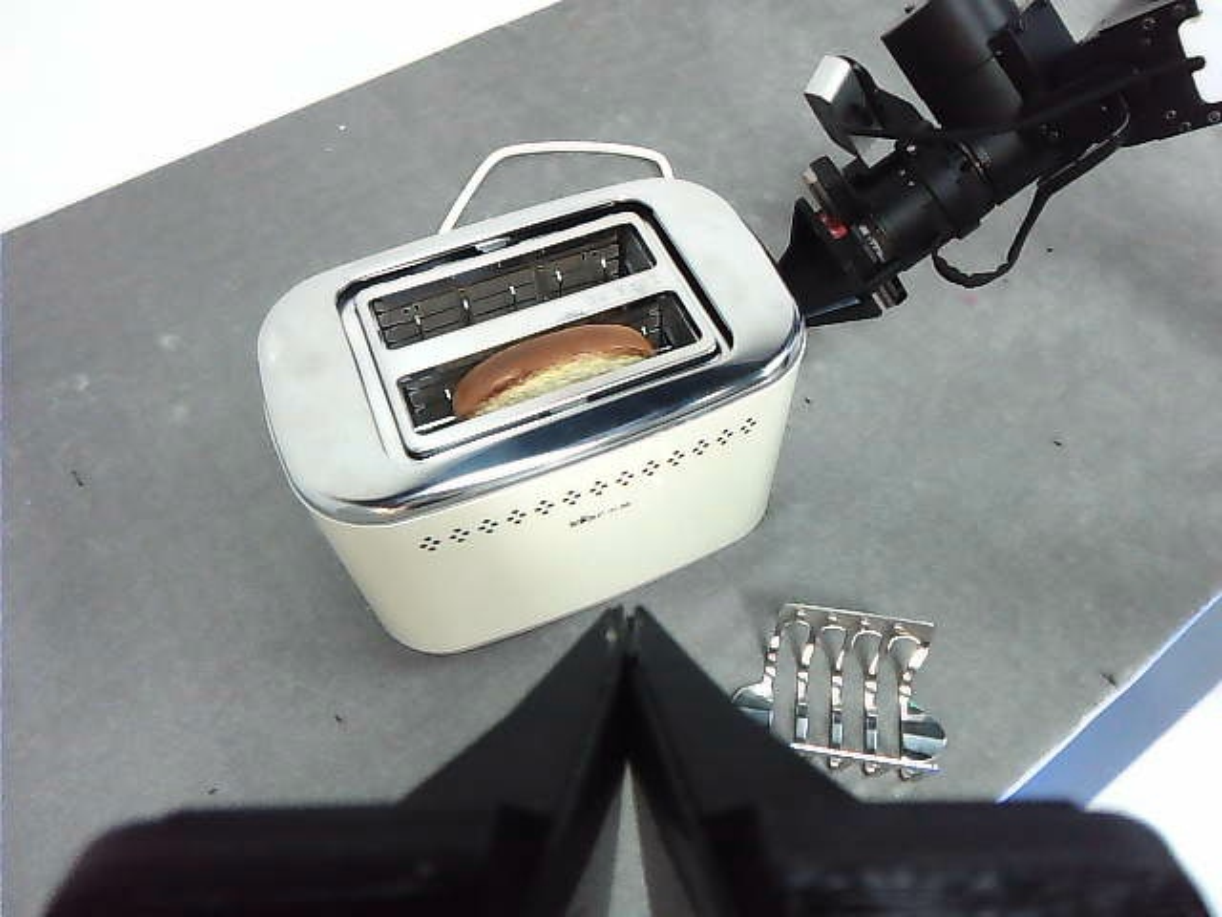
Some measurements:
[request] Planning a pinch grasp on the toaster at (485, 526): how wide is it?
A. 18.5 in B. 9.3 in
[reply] B
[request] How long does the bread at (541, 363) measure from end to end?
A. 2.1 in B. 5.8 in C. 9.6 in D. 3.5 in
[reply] D
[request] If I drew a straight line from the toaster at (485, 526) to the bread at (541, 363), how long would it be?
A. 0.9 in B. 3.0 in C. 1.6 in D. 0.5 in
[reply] B
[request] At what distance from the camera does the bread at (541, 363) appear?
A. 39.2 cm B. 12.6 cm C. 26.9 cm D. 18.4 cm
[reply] A
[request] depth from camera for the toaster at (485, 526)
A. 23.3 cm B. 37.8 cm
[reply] B
